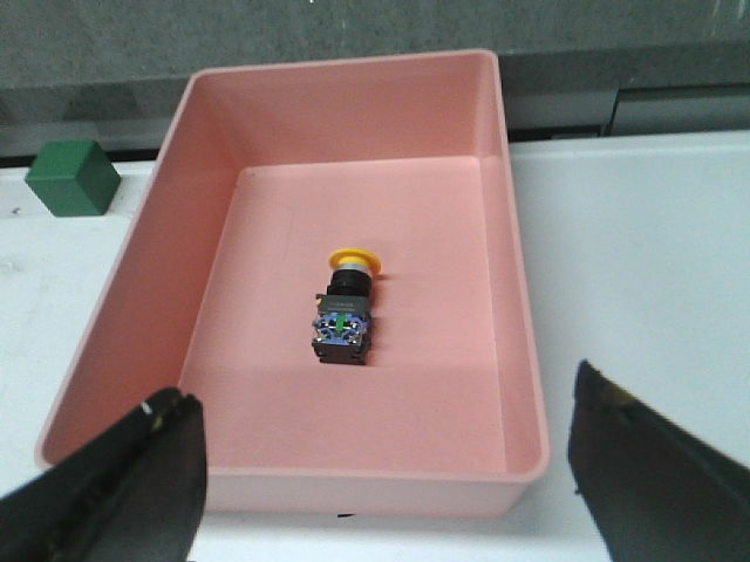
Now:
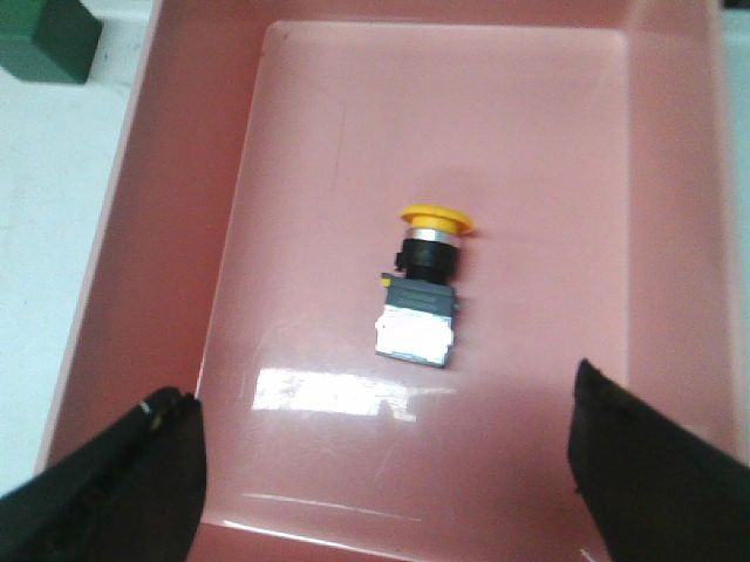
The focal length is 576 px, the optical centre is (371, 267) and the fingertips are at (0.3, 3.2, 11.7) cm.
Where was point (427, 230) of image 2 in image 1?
[348, 264]
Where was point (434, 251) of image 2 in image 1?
[353, 276]
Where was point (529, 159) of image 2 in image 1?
[420, 231]
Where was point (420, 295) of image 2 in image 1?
[343, 302]
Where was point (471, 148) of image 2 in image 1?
[381, 227]
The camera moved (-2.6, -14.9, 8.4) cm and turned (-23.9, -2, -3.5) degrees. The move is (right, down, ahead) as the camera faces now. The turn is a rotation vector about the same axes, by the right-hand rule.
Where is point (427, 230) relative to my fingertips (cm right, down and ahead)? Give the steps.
Match in image 1: (348, 264)
Lens distortion: small
Without the rotation = (348, 264) rotated by (23.9, 2, 3.5) degrees = (375, 7)
Shift in y = 7 − 230 = -223 px
Pixels from centre = 7 − 267 = -260 px
Depth = (focal length × move down − pixels from centre × move ahead) ÷ shift = (576 × (-14.9) − (-260) × 8.4) ÷ (-223) = (-8582.4 − (-2184)) ÷ (-223) = -6398.4 ÷ (-223) = 28.7 cm
Right of the camera = (x − centre x) × depth ÷ focal length = (427 − 371) × 28.7 ÷ 576 = 2.8 cm
Down from the camera = (y − centre y) × depth ÷ focal length = (230 − 267) × 28.7 ÷ 576 = -1.8 cm
From the fingertips = (right, down, depth) − fingertips = (2.8, -1.8, 28.7) − (0.3, 3.2, 11.7) = (2.5, -5.0, 17.0) cm
If I closed now, would that point be between the fingertips? no
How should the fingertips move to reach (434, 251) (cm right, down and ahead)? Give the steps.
Match in image 1: (353, 276)
Lens distortion: small
Without the rotation = (353, 276) rotated by (23.9, 2, 3.5) degrees = (380, 22)
Shift in y = 22 − 251 = -229 px
Pixels from centre = 22 − 267 = -245 px
Depth = (focal length × move down − pixels from centre × move ahead) ÷ shift = (576 × (-14.9) − (-245) × 8.4) ÷ (-229) = (-8582.4 − (-2058)) ÷ (-229) = -6524.4 ÷ (-229) = 28.5 cm
Right of the camera = (x − centre x) × depth ÷ focal length = (434 − 371) × 28.5 ÷ 576 = 3.1 cm
Down from the camera = (y − centre y) × depth ÷ focal length = (251 − 267) × 28.5 ÷ 576 = -0.8 cm
From the fingertips = (right, down, depth) − fingertips = (3.1, -0.8, 28.5) − (0.3, 3.2, 11.7) = (2.8, -4.0, 16.8) cm
If I closed now, would that point be between the fingertips? no
